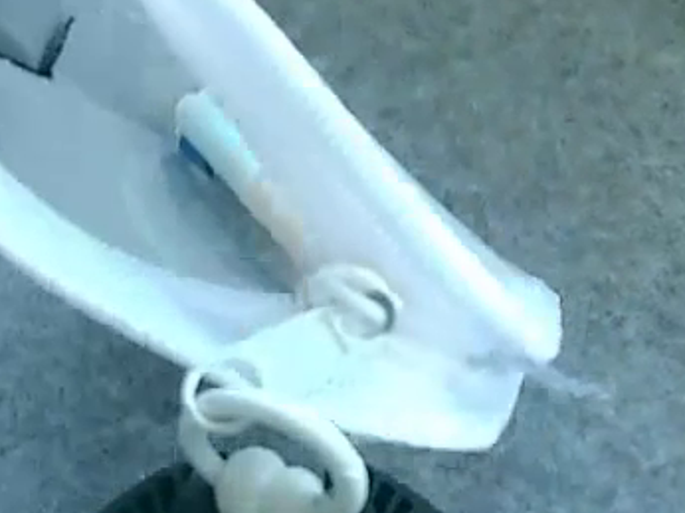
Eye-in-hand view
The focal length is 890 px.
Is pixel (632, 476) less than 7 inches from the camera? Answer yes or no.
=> no
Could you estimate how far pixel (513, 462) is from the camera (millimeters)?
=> ~268 millimeters
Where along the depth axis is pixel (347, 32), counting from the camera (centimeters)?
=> ~37.5 centimeters
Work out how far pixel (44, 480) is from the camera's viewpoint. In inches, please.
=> ~10.3 inches
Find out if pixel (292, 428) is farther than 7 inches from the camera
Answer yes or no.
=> no
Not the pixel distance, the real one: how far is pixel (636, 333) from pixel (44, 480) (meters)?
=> ~0.193 meters
